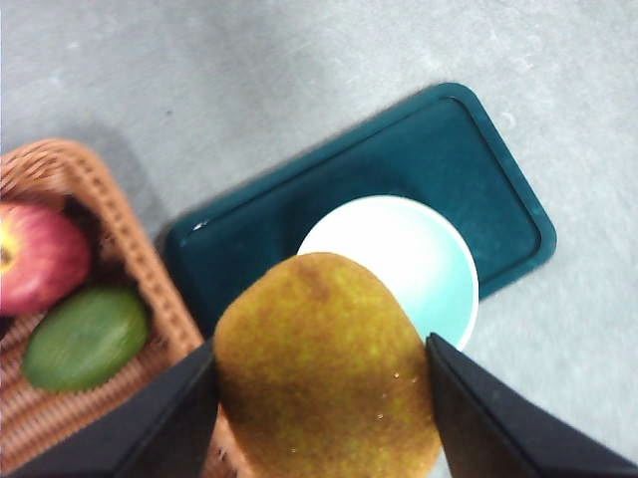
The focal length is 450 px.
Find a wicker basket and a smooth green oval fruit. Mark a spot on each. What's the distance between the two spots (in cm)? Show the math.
Wicker basket: pixel (56, 173), depth ≈ 28.6 cm
Smooth green oval fruit: pixel (94, 333), depth ≈ 27.0 cm
Offset across the image ≈ 10.2 cm
Depth offset = 28.6 − 27.0 = 1.6 cm
Distance = √(offset across the image² + depth offset²) = √(10.2² + 1.6²) = 10.3 cm
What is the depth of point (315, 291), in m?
0.110
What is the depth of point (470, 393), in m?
0.090
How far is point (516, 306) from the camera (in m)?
0.351
